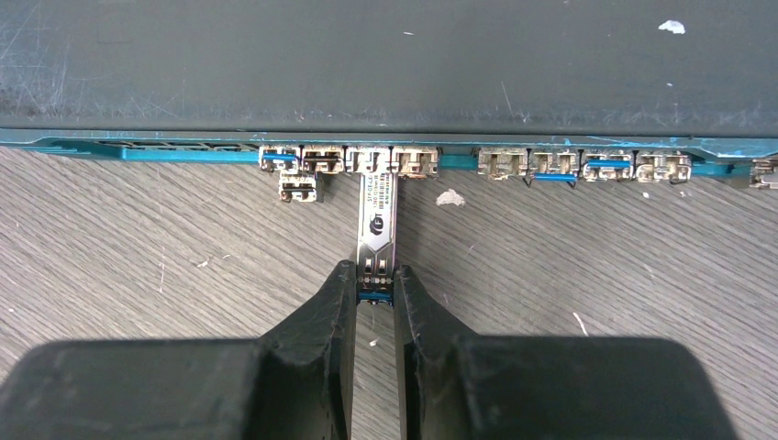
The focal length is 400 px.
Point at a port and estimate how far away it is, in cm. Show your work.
Position in the image: (660, 167)
Endpoints: (635, 166), (691, 168)
Span in pixels = √((691 − 635)² + (168 − 166)²) = 56 px
Real span ≈ 1.5 cm
Depth = focal length × real span ÷ span in pixels = 400 × 1.5 ÷ 56 = 10.7 cm
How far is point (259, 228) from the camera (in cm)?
16.1
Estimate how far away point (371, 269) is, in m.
0.138
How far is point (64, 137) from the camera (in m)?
0.126
